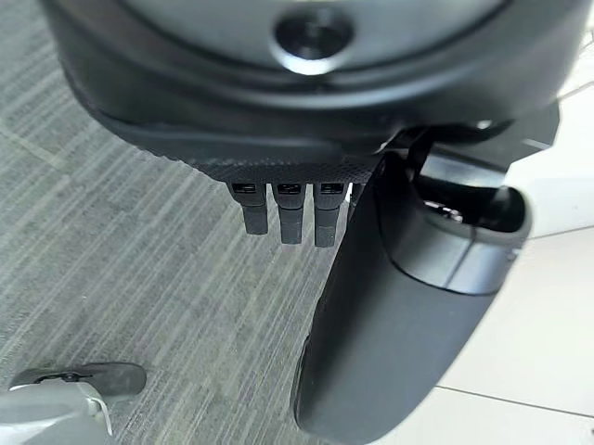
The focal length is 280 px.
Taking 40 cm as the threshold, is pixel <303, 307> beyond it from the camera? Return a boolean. true
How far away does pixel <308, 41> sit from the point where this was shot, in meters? 0.045 m
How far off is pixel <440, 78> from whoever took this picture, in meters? 0.046 m
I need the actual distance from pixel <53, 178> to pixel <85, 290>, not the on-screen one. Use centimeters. 19.6 cm
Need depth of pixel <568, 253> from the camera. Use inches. 23.1 in
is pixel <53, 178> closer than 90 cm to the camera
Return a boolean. true
